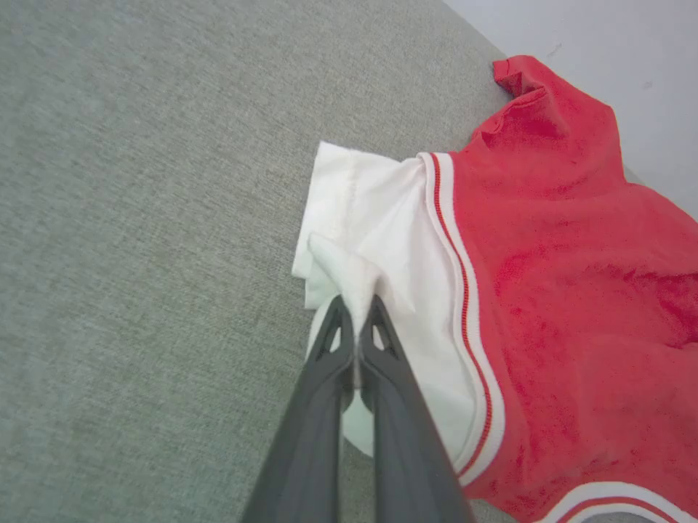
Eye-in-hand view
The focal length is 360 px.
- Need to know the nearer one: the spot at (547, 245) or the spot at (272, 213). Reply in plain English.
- Comparing the spot at (547, 245) with the spot at (272, 213), the nearer to the camera is the spot at (272, 213).
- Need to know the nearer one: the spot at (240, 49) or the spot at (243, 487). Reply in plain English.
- Comparing the spot at (240, 49) with the spot at (243, 487), the nearer to the camera is the spot at (243, 487).
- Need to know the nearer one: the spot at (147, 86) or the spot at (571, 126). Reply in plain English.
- Comparing the spot at (147, 86) with the spot at (571, 126), the nearer to the camera is the spot at (147, 86).
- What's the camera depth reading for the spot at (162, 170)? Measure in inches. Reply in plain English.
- As far as I can tell, the spot at (162, 170) is 5.1 inches from the camera.
